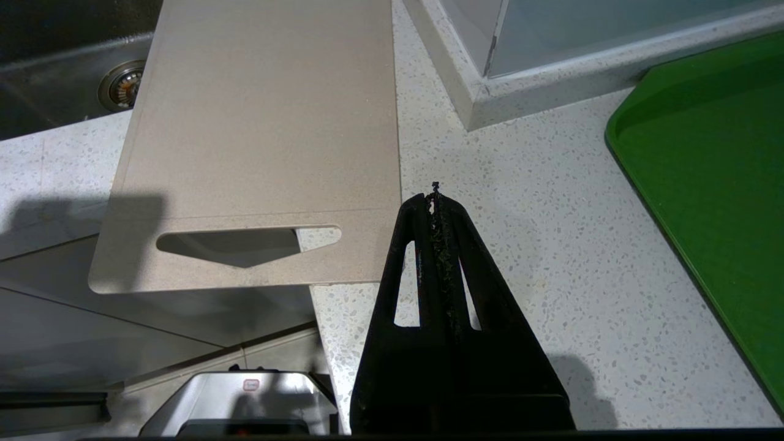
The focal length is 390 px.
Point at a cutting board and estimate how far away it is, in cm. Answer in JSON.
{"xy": [263, 123], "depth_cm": 36.5}
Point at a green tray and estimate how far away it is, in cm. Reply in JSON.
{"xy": [710, 184], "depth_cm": 31.9}
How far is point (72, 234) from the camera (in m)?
0.339
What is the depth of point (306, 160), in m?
0.348
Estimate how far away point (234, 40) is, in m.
0.413
